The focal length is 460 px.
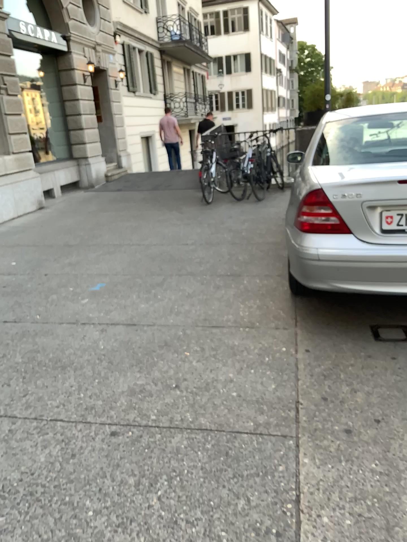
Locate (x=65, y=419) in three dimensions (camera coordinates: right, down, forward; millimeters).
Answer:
(-699, 756, 2303)

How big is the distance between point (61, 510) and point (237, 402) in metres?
0.97

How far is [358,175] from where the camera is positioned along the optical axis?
8.57 feet

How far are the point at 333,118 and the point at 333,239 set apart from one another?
1.35 meters

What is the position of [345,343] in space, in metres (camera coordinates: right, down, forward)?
(0.90, 0.47, 2.91)

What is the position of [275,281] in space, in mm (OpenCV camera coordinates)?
(631, 108, 4047)

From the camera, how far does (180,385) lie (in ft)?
8.34

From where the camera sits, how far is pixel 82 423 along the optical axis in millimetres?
2262

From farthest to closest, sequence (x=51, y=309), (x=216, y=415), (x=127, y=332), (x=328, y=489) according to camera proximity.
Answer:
(x=51, y=309)
(x=127, y=332)
(x=216, y=415)
(x=328, y=489)

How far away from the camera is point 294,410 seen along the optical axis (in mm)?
2266

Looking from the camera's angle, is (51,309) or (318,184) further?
(51,309)

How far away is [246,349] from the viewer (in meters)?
2.90

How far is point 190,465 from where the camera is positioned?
194 cm

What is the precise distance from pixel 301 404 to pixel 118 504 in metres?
1.01

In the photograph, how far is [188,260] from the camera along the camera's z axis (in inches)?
187

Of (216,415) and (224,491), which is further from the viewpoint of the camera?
(216,415)

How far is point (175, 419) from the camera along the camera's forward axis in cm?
225

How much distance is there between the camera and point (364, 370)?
8.53 ft

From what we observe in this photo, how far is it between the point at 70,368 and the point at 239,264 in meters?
2.20

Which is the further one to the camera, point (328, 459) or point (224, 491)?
point (328, 459)

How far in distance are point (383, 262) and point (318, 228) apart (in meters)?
0.43

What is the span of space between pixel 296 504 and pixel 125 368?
135 centimetres

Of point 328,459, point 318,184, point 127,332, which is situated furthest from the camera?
point 127,332
